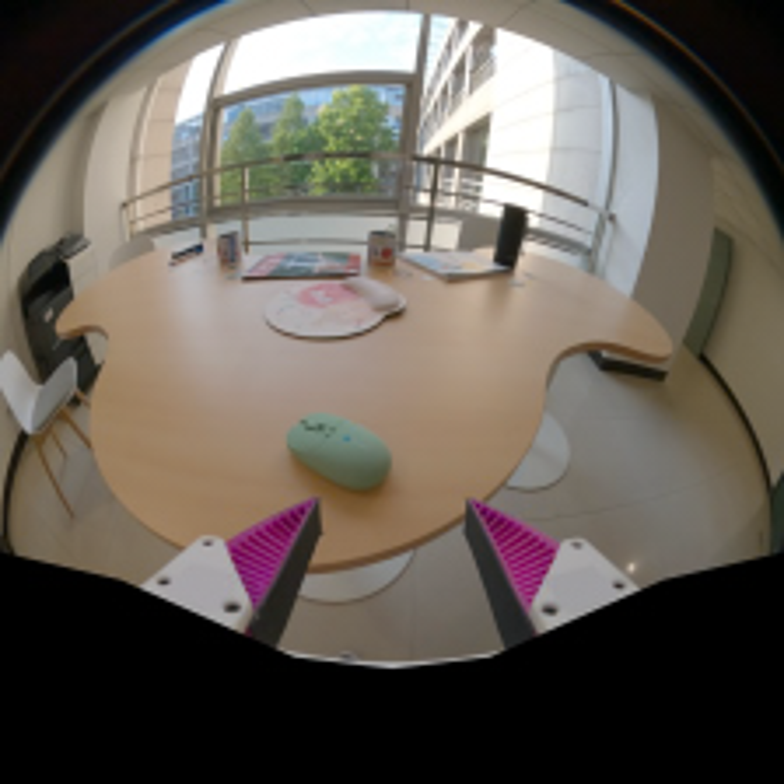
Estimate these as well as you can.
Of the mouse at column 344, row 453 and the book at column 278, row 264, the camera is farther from the book.
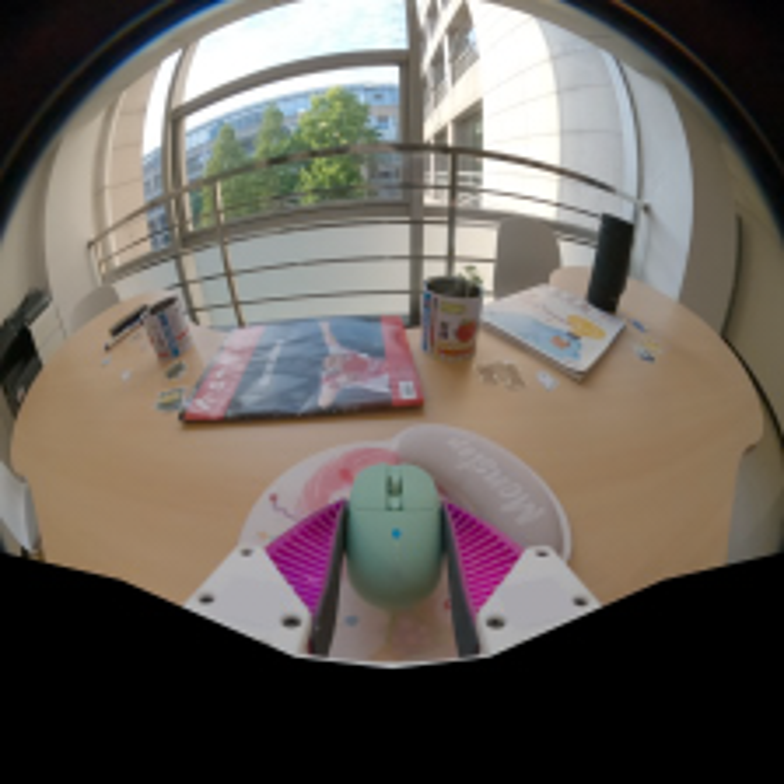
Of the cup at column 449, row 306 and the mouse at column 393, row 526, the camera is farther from the cup.
